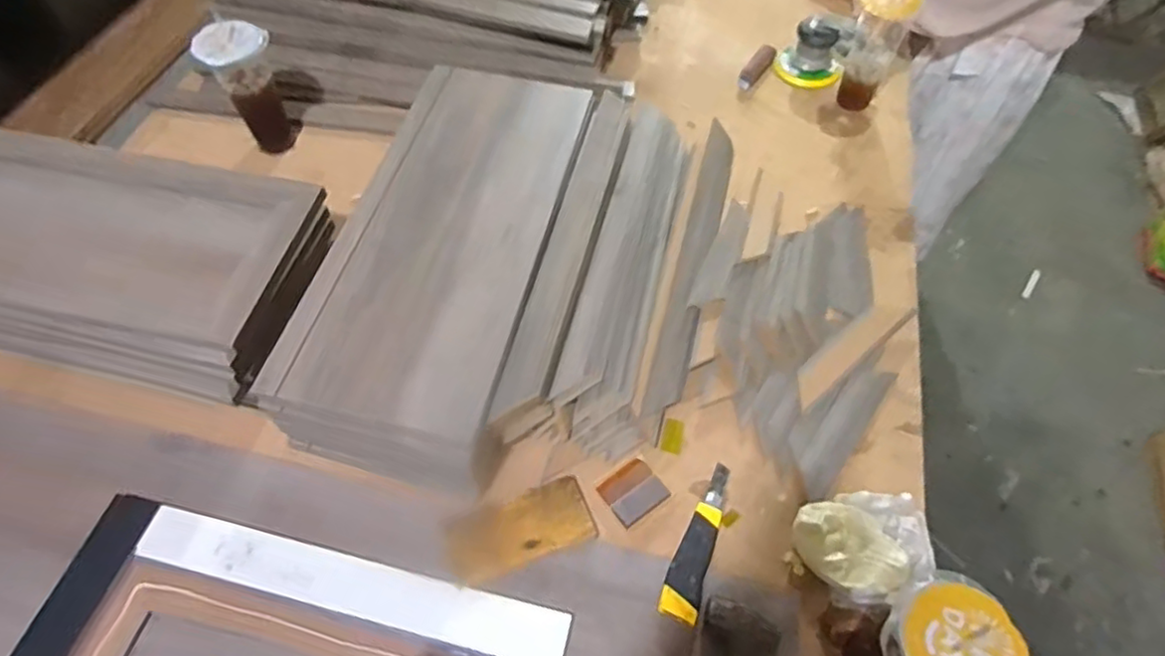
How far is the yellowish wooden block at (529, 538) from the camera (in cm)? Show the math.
Edges: (447, 562), (587, 503)
Physical size ≈ 16.3 cm
Apparent size = √((587 − 447)² + (562 − 503)²) = 152 px
Focal length ≈ 630 px
Depth = focal length × physical size ÷ apparent size = 630 × 16.3 ÷ 152 = 67.6 cm
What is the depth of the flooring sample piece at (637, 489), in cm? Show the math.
Edges: (613, 513), (658, 477)
Physical size ≈ 6.6 cm
Apparent size = √((658 − 613)² + (513 − 477)²) = 58 px
Depth = focal length × physical size ÷ apparent size = 630 × 6.6 ÷ 58 = 71.7 cm
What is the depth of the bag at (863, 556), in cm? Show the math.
Edges: (794, 548), (932, 548)
Physical size ≈ 14.7 cm
Apparent size = 932 − 794 = 138 px
Depth = focal length × physical size ÷ apparent size = 630 × 14.7 ÷ 138 = 67.1 cm
